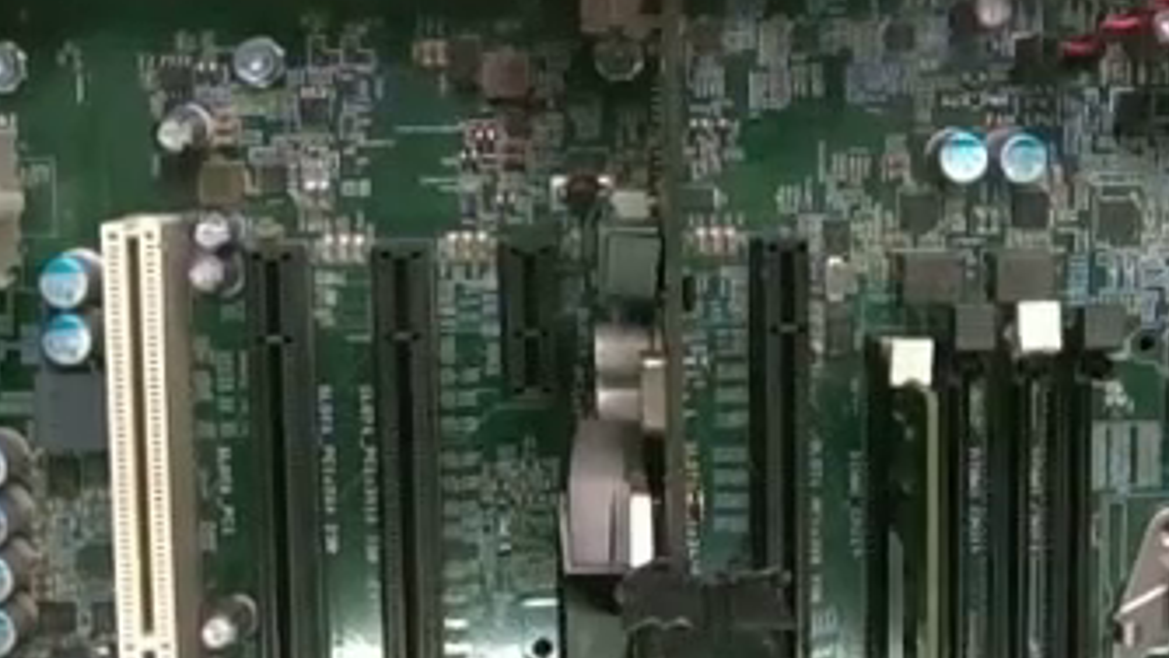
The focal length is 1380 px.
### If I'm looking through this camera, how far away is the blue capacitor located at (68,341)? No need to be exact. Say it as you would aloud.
Twenty-two centimetres.

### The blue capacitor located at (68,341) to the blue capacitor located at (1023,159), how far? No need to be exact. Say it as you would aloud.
Sixteen centimetres.

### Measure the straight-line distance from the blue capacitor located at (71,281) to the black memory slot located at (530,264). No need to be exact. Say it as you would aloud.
Seven centimetres.

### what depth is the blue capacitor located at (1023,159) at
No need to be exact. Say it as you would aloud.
Twenty-two centimetres.

